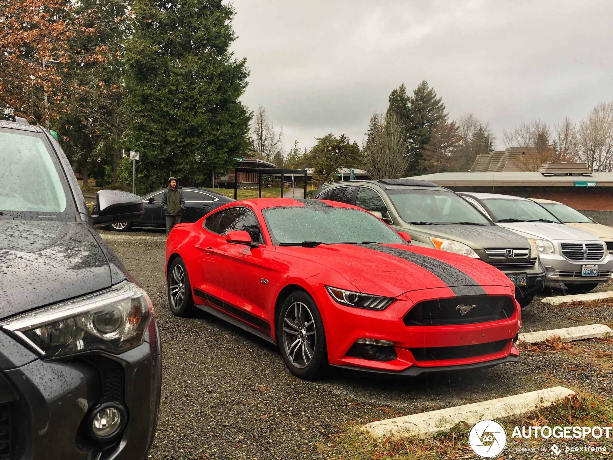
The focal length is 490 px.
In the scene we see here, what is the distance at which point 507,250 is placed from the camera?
21.2 ft

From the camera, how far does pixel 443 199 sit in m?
8.03

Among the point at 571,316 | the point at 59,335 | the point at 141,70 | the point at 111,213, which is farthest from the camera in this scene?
the point at 141,70

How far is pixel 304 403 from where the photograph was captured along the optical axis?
140 inches

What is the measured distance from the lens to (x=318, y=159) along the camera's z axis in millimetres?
45469

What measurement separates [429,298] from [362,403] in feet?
2.97

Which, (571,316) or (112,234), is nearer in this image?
(571,316)

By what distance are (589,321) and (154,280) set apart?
6.49 meters

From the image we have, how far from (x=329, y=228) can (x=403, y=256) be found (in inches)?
38.1

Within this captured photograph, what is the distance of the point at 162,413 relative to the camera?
3312 millimetres

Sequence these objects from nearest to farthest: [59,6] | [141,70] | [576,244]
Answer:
[576,244] → [59,6] → [141,70]

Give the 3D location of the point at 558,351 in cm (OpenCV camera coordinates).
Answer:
(256, 124, 503)

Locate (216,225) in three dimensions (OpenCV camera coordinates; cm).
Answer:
(-106, -5, 579)

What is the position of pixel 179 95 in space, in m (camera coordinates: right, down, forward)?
(-7.34, -7.79, 28.64)

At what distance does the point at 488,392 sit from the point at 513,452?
0.98 metres

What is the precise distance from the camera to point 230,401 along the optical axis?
11.6 feet

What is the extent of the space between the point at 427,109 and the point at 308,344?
71912mm

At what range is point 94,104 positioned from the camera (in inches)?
606

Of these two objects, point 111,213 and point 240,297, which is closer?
point 111,213

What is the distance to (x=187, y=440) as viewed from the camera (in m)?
2.96

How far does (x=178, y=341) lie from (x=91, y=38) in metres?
42.0

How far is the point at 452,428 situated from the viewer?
3092 mm

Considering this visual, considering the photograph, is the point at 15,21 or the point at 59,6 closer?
the point at 15,21
